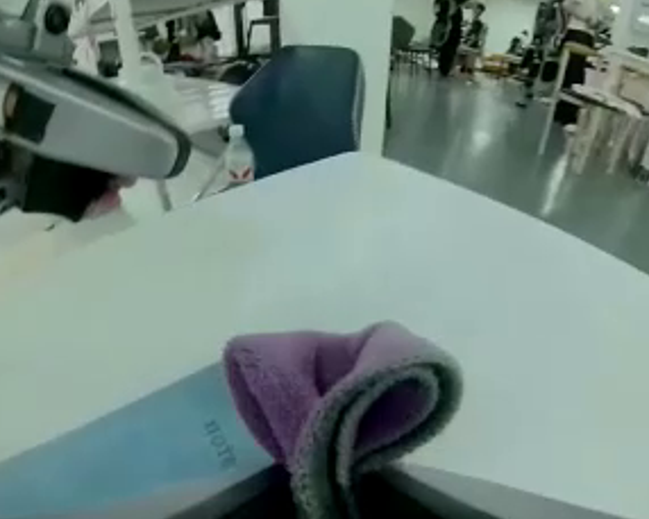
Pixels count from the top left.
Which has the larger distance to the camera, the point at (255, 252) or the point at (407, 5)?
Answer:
point at (407, 5)
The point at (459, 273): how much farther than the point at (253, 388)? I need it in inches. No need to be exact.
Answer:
9
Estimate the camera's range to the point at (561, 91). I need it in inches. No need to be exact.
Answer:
63
